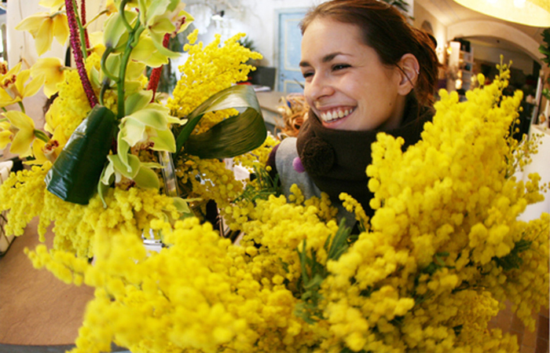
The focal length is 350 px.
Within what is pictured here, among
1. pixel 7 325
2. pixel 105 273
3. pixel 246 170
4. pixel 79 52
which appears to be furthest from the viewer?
pixel 246 170

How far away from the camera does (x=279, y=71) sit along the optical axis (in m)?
4.29

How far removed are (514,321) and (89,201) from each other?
0.71 m

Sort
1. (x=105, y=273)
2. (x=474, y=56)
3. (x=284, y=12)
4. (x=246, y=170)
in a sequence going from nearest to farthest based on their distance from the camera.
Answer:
1. (x=105, y=273)
2. (x=474, y=56)
3. (x=246, y=170)
4. (x=284, y=12)

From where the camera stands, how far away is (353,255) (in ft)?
0.90

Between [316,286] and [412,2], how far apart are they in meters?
0.84

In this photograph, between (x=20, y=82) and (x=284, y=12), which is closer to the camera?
(x=20, y=82)

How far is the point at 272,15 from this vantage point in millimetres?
4152

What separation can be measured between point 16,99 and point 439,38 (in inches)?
33.8

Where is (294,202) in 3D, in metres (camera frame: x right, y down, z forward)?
(0.04, 0.05, 0.66)

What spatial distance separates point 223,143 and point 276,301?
14.7 inches

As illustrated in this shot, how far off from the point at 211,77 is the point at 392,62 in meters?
0.34

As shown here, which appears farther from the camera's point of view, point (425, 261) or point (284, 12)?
point (284, 12)

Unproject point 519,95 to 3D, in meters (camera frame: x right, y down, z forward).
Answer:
(0.27, -0.09, 0.38)

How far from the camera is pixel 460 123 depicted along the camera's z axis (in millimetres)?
340

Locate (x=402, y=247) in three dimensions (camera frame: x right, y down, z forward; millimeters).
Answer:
(123, 68, 341)

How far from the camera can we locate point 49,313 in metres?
0.70

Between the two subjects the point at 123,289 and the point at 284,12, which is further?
the point at 284,12

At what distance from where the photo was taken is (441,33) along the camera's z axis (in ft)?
2.73

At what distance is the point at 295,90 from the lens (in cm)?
423

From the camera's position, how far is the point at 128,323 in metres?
0.24

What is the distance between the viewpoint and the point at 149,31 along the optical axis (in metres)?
0.42

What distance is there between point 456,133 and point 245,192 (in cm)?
36
